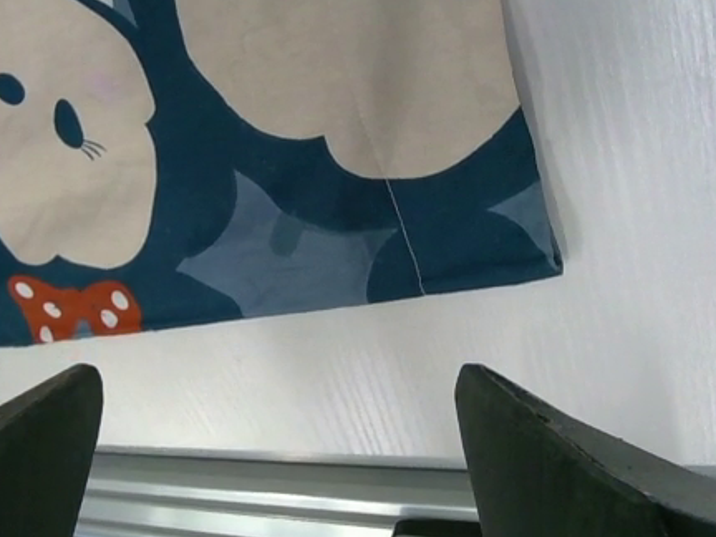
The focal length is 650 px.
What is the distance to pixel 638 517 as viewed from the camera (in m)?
0.076

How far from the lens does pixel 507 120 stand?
197 millimetres

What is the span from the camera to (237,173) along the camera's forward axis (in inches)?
9.30

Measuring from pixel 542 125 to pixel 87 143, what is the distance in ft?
0.556

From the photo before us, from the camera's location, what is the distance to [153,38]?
0.217m

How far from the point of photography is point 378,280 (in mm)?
244

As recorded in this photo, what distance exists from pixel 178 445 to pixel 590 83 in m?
0.272

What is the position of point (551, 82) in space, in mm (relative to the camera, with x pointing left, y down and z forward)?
(-54, -53, 192)

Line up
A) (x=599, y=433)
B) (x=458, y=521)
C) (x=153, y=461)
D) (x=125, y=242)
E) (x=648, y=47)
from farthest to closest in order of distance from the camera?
(x=153, y=461)
(x=458, y=521)
(x=125, y=242)
(x=648, y=47)
(x=599, y=433)

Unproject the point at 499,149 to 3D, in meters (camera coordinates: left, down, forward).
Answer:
(-0.043, -0.036, 0.203)

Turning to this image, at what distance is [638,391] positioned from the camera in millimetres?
240

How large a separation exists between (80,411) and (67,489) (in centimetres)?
1.6

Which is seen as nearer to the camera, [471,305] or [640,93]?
[640,93]

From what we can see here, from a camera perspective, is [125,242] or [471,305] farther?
[125,242]

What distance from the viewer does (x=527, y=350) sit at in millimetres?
244

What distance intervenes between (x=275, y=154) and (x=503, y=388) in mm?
132

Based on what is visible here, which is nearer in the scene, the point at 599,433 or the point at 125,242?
the point at 599,433

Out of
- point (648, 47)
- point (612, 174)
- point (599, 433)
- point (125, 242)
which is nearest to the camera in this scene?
point (599, 433)

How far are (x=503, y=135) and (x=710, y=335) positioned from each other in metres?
0.096

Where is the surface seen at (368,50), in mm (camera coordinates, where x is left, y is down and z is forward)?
(-3, -66, 199)

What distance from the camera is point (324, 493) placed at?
32.7 centimetres

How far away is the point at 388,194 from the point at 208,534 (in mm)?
268

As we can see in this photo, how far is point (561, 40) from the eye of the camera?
0.185 metres
